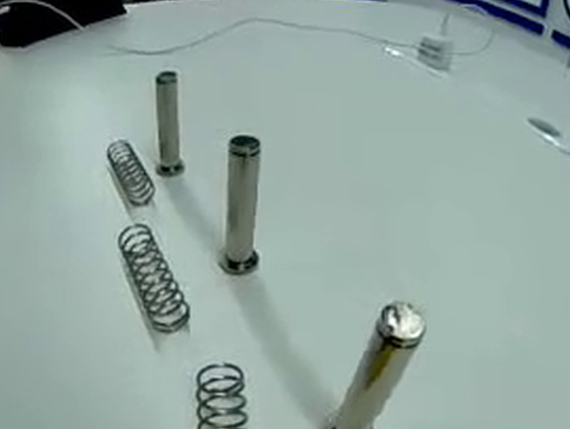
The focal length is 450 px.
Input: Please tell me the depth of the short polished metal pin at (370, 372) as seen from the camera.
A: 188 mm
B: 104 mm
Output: B
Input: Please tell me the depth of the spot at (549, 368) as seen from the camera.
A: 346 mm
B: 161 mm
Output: B
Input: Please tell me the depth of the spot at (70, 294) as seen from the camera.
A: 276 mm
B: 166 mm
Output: B
